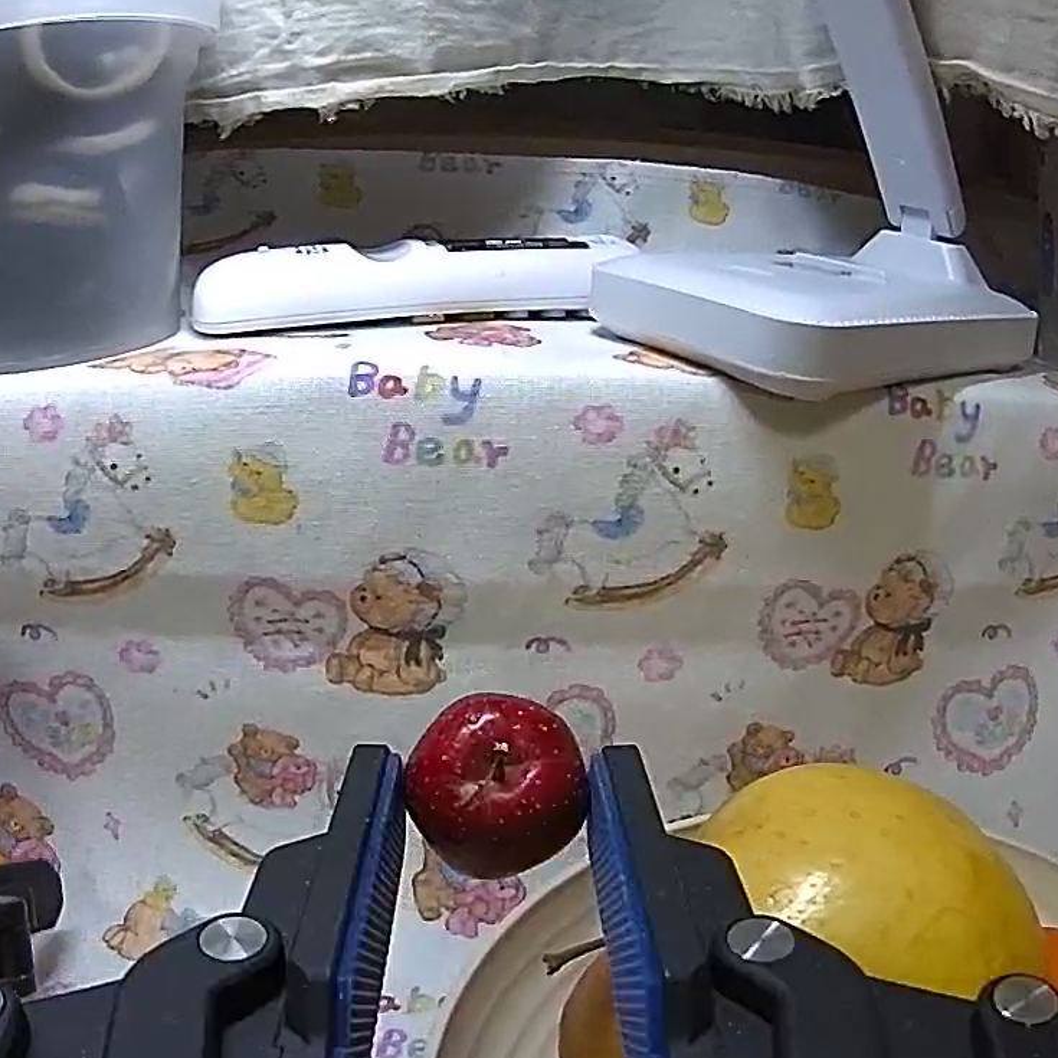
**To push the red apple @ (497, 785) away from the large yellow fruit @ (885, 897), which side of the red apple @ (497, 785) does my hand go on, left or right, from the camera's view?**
right

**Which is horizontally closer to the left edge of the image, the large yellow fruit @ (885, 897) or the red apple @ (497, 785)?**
the red apple

